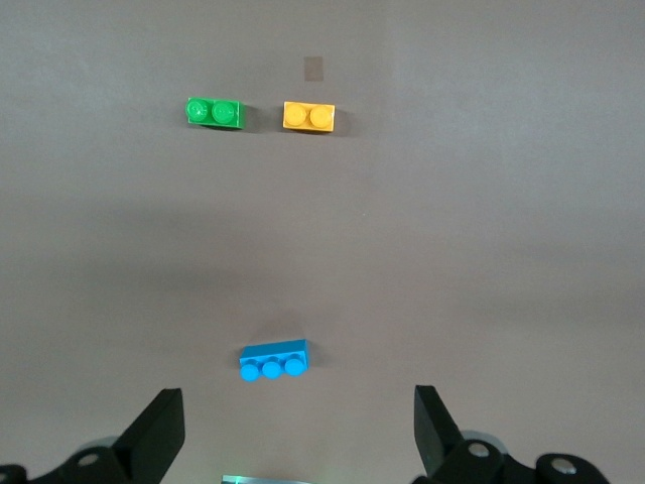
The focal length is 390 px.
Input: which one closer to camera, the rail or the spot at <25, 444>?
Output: not in view
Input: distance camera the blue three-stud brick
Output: 546 mm
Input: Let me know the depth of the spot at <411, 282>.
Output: 567 mm
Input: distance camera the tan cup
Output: not in this picture
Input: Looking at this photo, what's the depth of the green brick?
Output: 462 mm
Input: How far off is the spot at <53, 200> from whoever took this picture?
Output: 540 mm
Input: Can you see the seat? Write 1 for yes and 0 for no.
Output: 0
